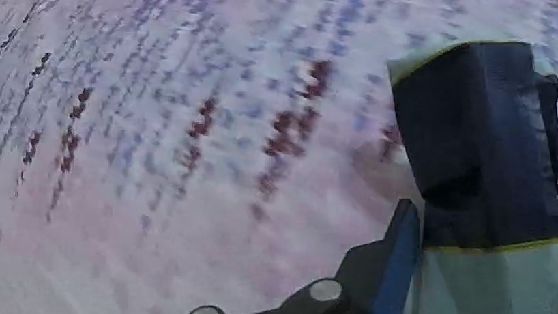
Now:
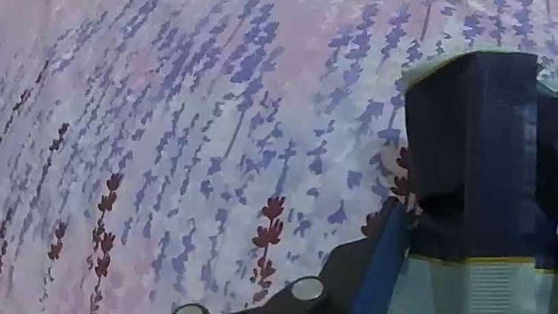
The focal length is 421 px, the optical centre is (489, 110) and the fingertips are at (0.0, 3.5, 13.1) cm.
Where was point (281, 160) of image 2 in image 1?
[219, 71]
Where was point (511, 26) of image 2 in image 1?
out of view
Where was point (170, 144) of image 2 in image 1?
[134, 62]
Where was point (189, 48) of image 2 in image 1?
out of view
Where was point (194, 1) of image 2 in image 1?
out of view
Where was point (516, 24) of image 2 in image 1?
out of view
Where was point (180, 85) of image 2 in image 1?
[147, 17]
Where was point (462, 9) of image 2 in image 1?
out of view
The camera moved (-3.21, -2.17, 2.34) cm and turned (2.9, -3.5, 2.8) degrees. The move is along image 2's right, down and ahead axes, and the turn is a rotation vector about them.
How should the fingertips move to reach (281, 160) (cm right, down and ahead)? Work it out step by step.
Same point in image 1: (219, 71)
Lens distortion: too large to triangulate
Estimated depth ≈ 13.8 cm
Right of the camera ≈ -7.5 cm
Down from the camera ≈ 1.8 cm
From the fingertips = (right, down, depth) - fingertips = (-7.5, 1.8, 13.8) - (0.0, 3.5, 13.1) = (-7.5, -1.7, 0.7) cm
Between the fingers? no
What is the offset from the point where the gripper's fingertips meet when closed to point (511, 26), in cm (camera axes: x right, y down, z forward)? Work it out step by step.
Same point in image 1: out of view, so can't triangulate
Estimated depth ≈ 18.8 cm
Right of the camera = (x - centre x) * depth / focal length = (511 - 489) * 18.8 / 421 = 1.0 cm
Down from the camera = (y - centre y) * depth / focal length = (26 - 110) * 18.8 / 421 = -3.8 cm
From the fingertips = (right, down, depth) - fingertips = (1.0, -3.8, 18.8) - (0.0, 3.5, 13.1) = (1.0, -7.3, 5.7) cm
Between the fingers? no
